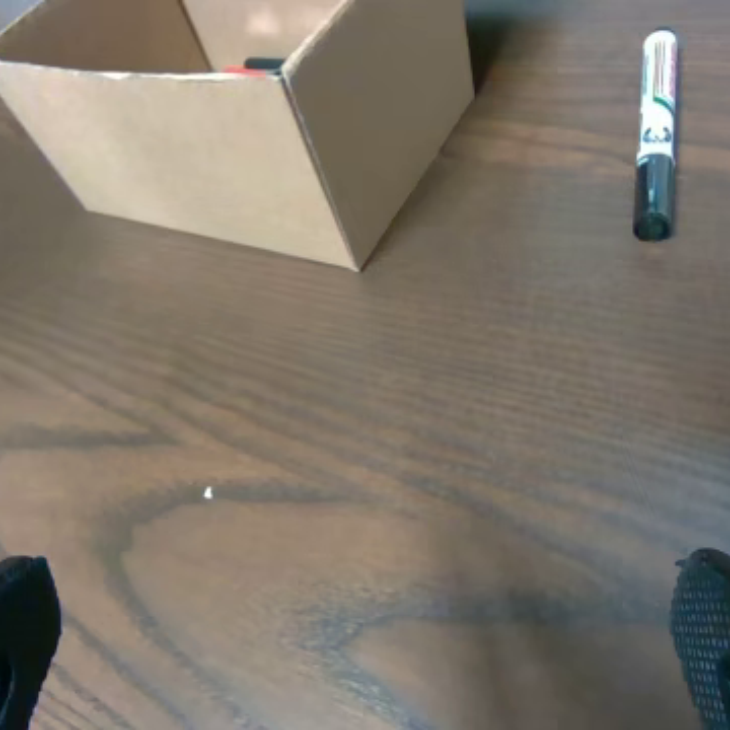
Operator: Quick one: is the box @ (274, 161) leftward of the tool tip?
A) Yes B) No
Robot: A
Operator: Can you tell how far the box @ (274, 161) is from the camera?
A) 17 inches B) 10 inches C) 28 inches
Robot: B
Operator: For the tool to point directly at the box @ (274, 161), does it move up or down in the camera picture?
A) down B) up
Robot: B
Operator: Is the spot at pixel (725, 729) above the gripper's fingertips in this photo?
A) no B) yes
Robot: A
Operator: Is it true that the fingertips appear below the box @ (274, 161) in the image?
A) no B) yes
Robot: B
